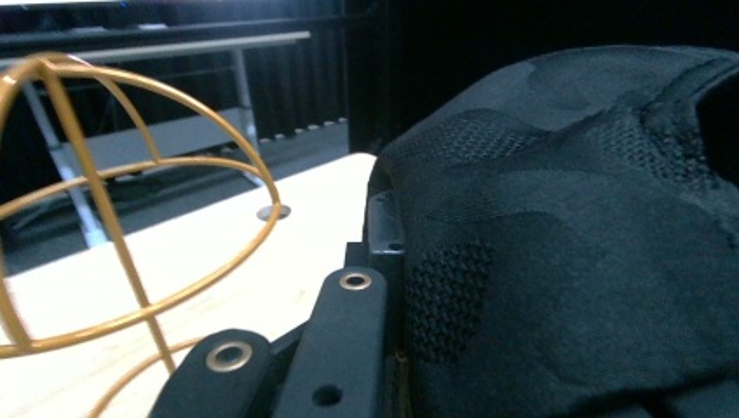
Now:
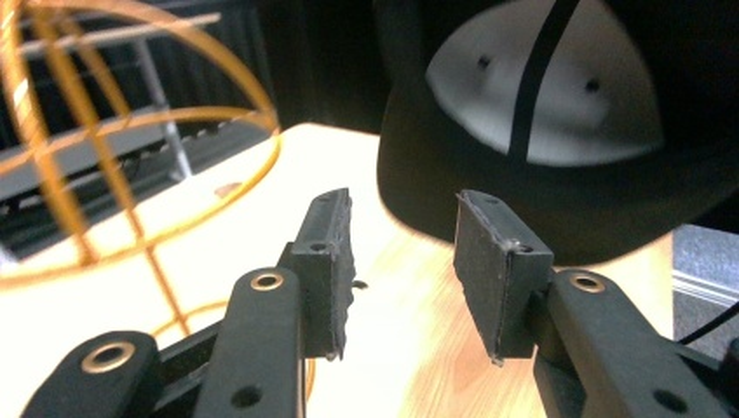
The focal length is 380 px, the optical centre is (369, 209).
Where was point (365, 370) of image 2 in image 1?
out of view
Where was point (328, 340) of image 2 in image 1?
on the gripper
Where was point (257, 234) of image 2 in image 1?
[285, 266]
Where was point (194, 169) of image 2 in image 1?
[266, 170]
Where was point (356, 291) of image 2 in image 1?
hidden
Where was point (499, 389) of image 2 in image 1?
out of view
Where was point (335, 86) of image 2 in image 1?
[409, 111]
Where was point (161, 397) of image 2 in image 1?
on the gripper
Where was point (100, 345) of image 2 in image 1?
on the gripper
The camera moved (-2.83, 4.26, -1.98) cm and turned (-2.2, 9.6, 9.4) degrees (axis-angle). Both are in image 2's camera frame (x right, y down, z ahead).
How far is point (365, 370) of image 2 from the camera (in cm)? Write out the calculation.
Match in image 1: out of view, so can't triangulate
Estimated depth ≈ 28.7 cm
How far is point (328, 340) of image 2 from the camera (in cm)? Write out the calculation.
Match in image 1: it moves with the camera, so can't triangulate
Estimated depth ≈ 7.9 cm
